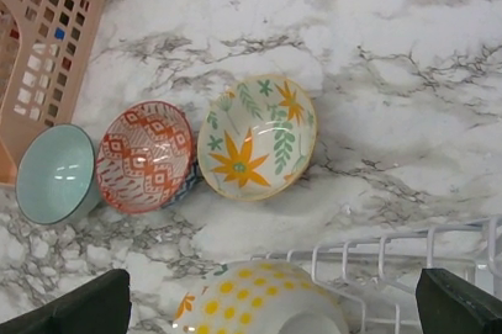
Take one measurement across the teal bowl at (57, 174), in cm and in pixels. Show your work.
Actual size ~ 10.5 cm
Edge pixels: (50, 128), (61, 221)
Size in pixels = sqrt((61 - 50)**2 + (221 - 128)**2) = 94 px
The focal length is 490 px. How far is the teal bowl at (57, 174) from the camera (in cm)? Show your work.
Distance = focal length * actual size / size in pixels = 490 * 10.5 / 94 = 54.7 cm
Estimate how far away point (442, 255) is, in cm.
41.5
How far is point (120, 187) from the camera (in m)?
0.512
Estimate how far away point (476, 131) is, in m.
0.427
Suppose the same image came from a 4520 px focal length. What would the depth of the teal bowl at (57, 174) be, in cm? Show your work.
Distance = focal length * actual size / size in pixels = 4520 * 10.5 / 94 = 504.9 cm
